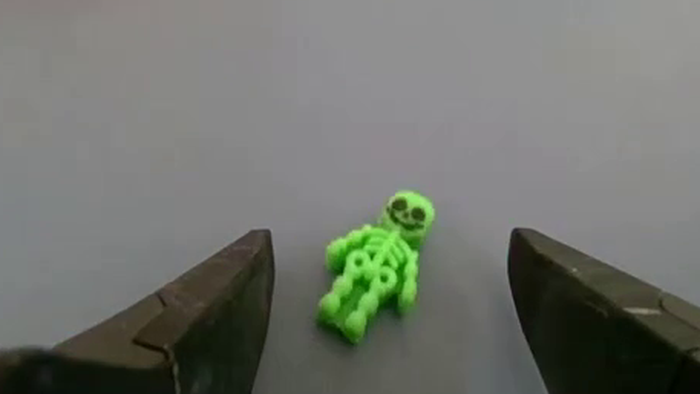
Using depth, how far is the green skeleton at (x=377, y=275) from the spot at pixel (x=8, y=124)?
approx. 10.5 cm
Using depth, how far is the spot at pixel (x=411, y=23) from the spot at pixel (x=581, y=333)?
approx. 11.9 cm
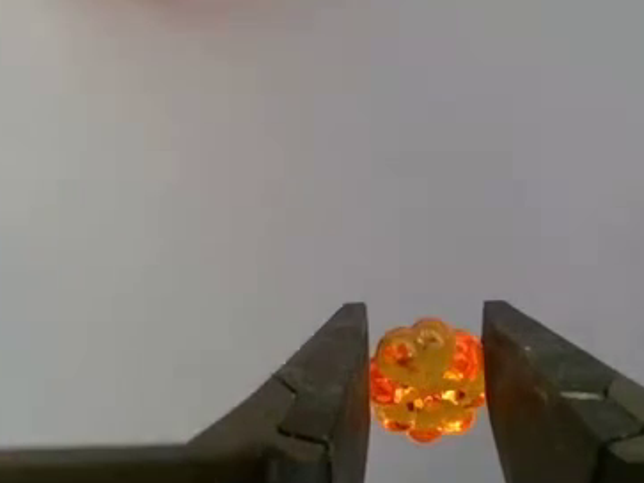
Using depth, how far is the spot at pixel (x=437, y=297) from the tiny orange pumpkin trinket at (x=424, y=389)?
approx. 8.2 cm
Using depth, how far is the spot at pixel (x=330, y=121) from the spot at pixel (x=416, y=39)?
approx. 4.4 cm
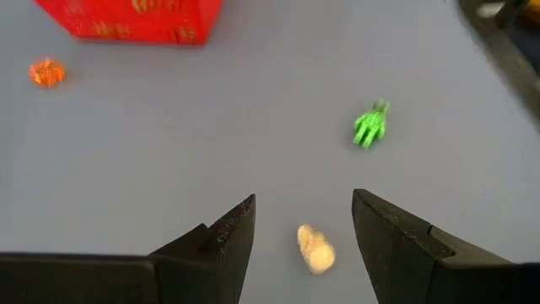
Using depth, how far is the spot at pixel (x=56, y=187) from the cream trinket at (x=315, y=248)?
approx. 16.7 cm
Using depth, how far is the spot at pixel (x=246, y=19) from the spot at pixel (x=317, y=67)?
approx. 9.0 cm
